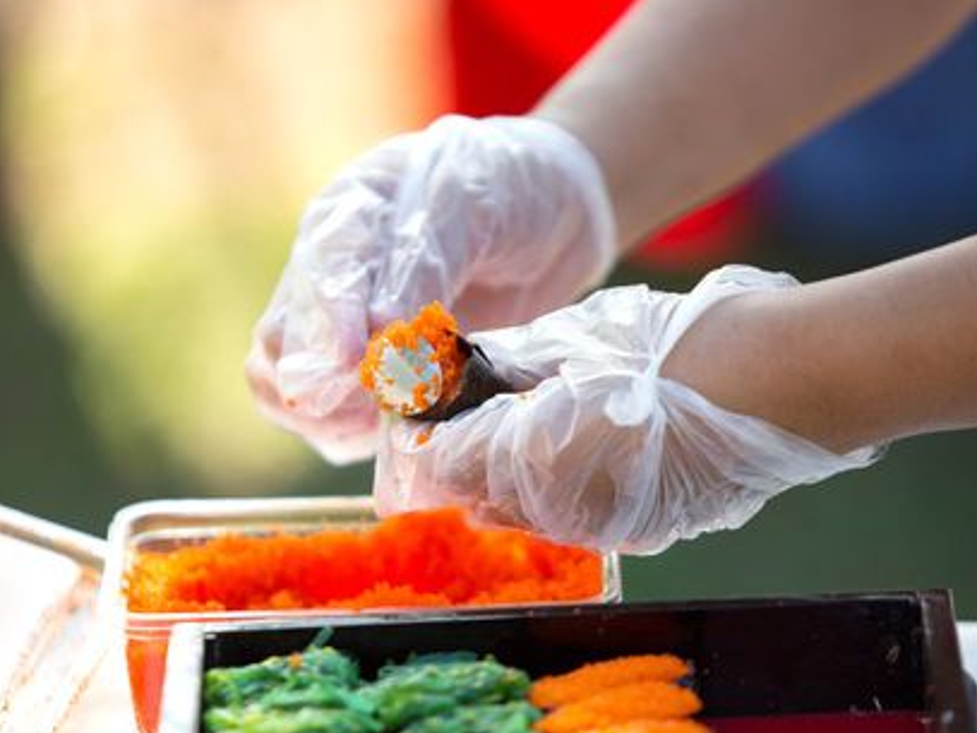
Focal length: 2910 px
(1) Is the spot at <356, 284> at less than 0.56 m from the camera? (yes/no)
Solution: no
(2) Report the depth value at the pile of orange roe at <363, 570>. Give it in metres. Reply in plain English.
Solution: That's 1.216 m.
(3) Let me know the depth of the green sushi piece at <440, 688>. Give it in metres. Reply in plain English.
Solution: I'd say 1.000 m.
